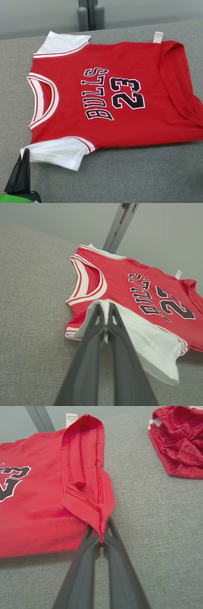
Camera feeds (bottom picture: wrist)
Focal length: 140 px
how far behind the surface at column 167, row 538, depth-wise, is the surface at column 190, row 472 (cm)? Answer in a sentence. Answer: Along the viewing axis, the surface at column 190, row 472 lies beyond the surface at column 167, row 538 by 3 cm.
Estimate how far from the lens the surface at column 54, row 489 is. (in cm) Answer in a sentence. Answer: By my estimate, the surface at column 54, row 489 is 20 cm from the camera.
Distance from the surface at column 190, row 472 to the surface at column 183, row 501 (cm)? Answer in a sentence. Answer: The estimated distance from the surface at column 190, row 472 to the surface at column 183, row 501 is 4 cm.
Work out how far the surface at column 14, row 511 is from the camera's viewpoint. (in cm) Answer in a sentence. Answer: The camera sees the surface at column 14, row 511 at a depth of 19 cm.
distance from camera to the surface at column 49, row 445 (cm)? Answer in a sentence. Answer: Relative to the camera, the surface at column 49, row 445 sits at a depth of 29 cm.
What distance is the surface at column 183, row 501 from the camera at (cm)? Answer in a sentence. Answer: From where the picture was taken, the surface at column 183, row 501 is about 16 cm away.
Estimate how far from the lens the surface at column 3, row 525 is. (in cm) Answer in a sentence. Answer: The estimated depth of the surface at column 3, row 525 from the camera is 17 cm.
